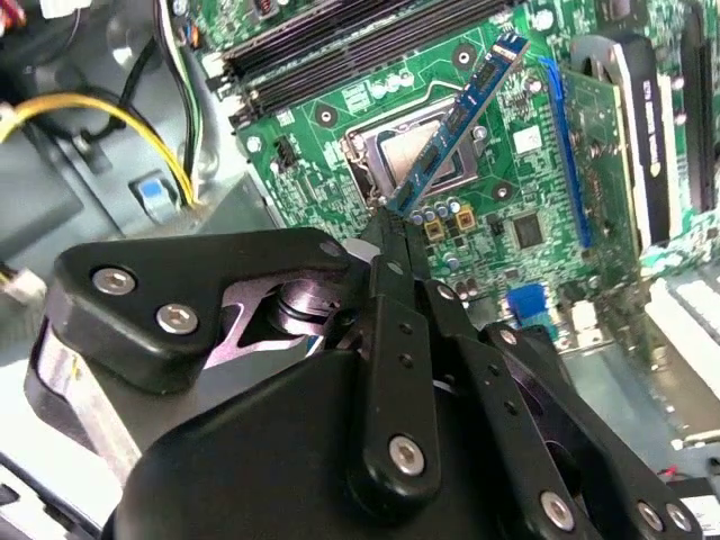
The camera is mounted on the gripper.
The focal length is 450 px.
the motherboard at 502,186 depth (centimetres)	25.1
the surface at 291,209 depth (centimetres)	26.7
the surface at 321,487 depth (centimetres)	6.2
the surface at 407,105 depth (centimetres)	22.9
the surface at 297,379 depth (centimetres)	7.9
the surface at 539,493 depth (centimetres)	6.9
